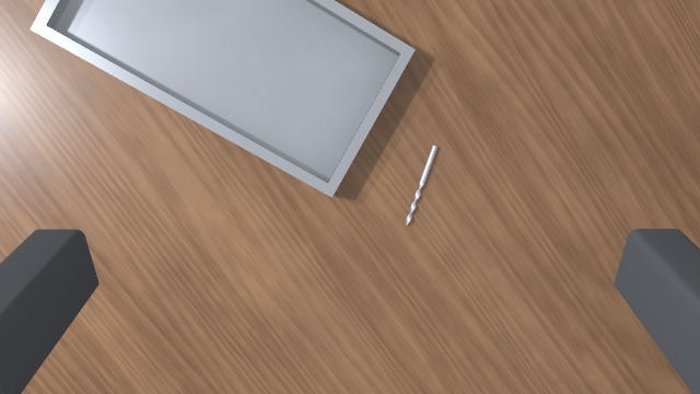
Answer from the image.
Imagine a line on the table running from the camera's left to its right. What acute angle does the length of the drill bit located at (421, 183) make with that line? Approximately 71°
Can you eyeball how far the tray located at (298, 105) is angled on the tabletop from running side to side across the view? Approximately 30°
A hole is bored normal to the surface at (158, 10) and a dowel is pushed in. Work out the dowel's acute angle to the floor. Approximately 90°
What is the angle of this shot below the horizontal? Approximately 83°
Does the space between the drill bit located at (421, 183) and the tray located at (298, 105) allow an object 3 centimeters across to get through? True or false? True
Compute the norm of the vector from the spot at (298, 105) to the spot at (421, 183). Approximately 10 centimeters
